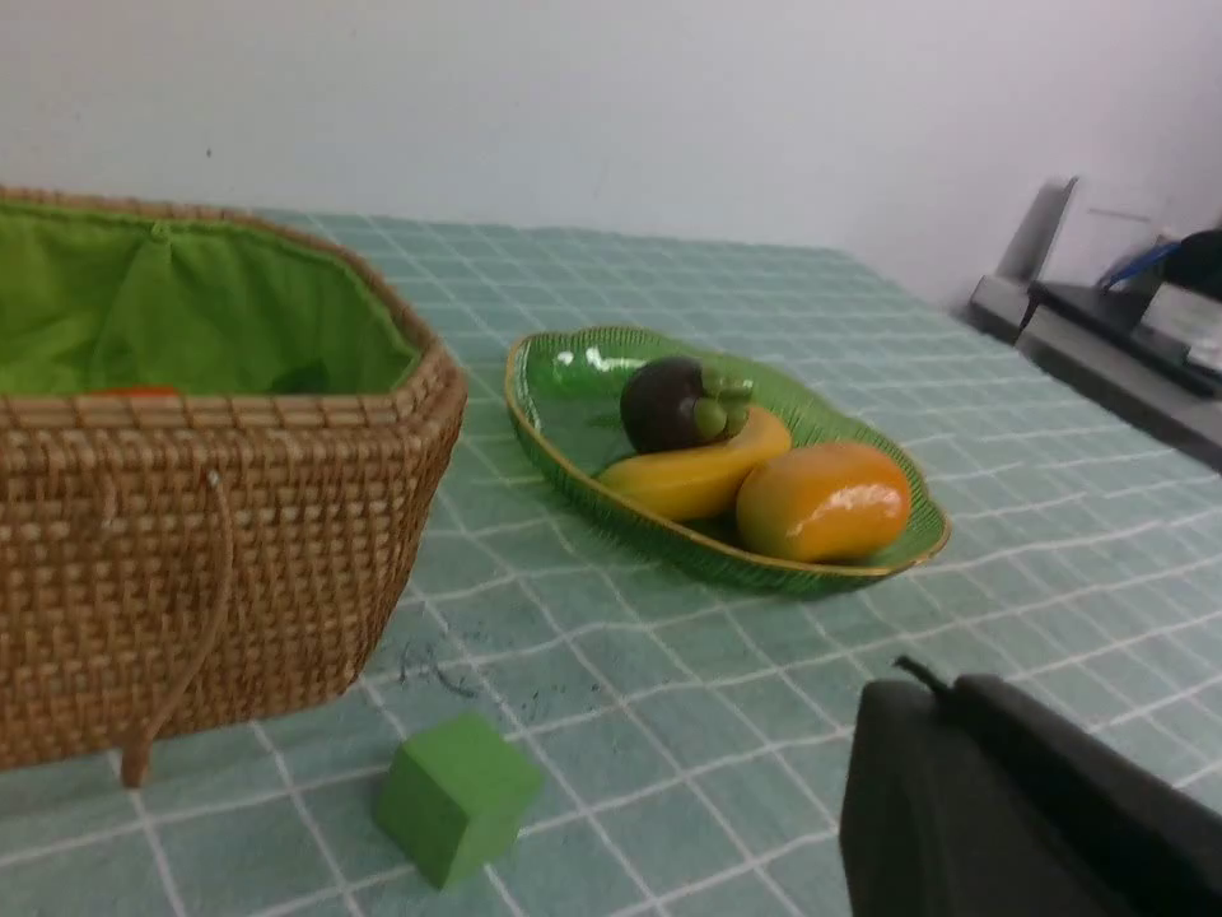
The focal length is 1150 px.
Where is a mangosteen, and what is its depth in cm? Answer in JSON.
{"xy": [685, 399], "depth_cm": 61.8}
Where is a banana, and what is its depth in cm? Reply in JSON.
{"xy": [679, 482], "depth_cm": 57.7}
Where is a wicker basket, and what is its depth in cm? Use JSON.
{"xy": [0, 583], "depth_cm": 30.9}
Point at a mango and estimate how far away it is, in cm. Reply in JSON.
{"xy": [820, 513], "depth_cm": 56.2}
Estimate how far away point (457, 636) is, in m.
0.50
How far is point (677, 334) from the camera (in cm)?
87.5
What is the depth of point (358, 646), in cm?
41.7
